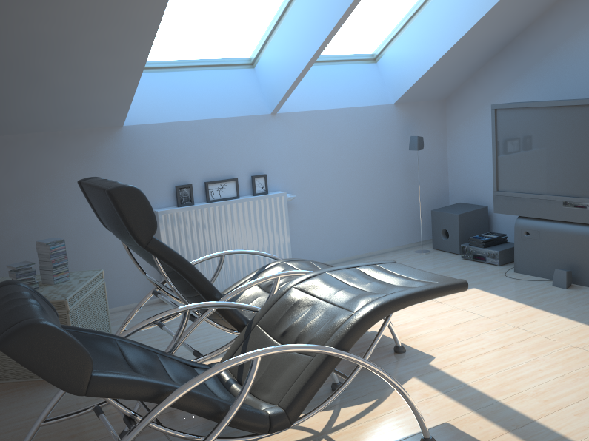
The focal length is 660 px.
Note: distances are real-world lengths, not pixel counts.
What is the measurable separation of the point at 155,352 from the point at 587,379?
2277 mm

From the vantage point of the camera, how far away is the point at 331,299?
3077 millimetres

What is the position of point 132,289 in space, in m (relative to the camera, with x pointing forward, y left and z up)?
(5.49, 1.34, -0.57)

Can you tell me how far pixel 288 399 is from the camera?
2.66 metres

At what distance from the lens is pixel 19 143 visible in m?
4.95

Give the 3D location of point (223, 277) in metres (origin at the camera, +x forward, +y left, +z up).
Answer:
(5.75, 0.62, -0.50)

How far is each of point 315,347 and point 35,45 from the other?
266 centimetres

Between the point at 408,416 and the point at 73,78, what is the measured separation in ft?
10.0

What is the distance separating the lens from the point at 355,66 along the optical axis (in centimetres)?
658

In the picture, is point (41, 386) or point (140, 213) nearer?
point (140, 213)

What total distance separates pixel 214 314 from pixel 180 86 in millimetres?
2680

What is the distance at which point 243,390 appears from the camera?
247cm

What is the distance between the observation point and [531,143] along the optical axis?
535 centimetres

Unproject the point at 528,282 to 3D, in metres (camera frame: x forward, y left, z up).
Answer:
(5.32, -1.92, -0.51)

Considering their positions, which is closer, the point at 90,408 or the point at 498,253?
the point at 90,408

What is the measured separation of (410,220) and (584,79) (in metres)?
2.22

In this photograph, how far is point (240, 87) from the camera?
5913 millimetres

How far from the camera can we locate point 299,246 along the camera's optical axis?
6.23 meters

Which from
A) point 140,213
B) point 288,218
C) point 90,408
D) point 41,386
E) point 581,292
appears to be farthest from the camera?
point 288,218

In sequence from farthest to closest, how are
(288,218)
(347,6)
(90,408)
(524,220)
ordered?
1. (288,218)
2. (524,220)
3. (347,6)
4. (90,408)

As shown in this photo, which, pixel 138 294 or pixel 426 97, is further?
pixel 426 97

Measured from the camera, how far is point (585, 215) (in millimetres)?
5028

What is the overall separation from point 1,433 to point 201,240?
245cm
